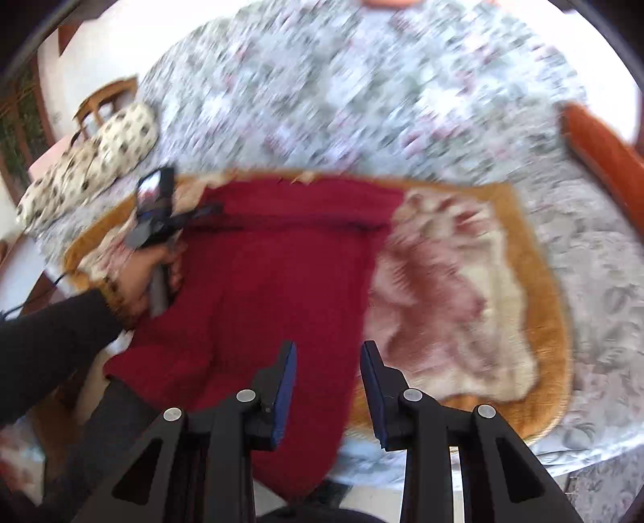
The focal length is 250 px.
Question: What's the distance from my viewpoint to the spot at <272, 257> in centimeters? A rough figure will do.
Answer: 32 cm

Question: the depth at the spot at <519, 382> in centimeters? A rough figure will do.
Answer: 18 cm

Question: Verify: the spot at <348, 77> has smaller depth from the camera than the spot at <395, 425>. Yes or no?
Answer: No

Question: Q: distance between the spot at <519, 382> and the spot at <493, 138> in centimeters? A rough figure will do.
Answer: 48 cm

